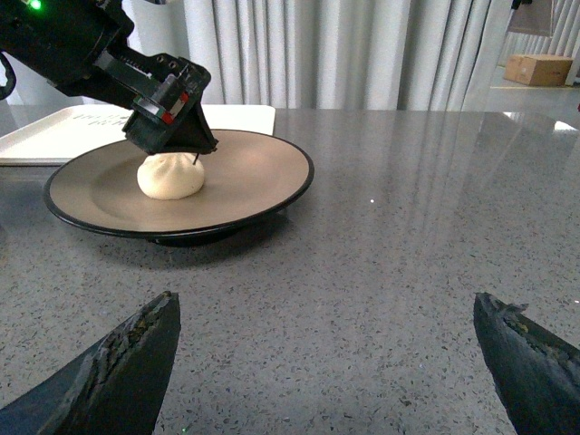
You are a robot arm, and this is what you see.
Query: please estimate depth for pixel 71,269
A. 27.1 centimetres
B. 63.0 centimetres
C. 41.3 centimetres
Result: A
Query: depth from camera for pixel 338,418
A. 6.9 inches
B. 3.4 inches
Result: A
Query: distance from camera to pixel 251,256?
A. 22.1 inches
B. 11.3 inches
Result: B
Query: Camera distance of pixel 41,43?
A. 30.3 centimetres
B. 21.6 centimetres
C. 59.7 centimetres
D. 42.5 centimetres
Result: B
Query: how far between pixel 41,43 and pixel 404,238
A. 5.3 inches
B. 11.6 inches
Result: B
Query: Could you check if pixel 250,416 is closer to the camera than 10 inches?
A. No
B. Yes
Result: B
